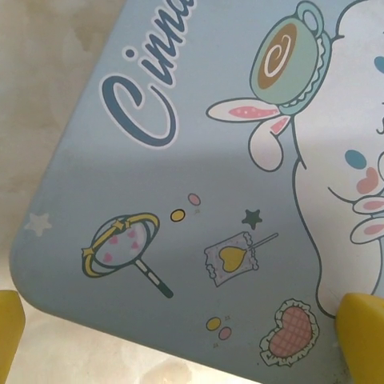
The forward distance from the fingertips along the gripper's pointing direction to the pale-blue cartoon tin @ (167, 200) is 0.009 meters.
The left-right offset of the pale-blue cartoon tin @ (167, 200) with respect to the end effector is 0.004 meters left.
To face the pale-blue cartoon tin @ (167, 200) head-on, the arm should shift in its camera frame up.
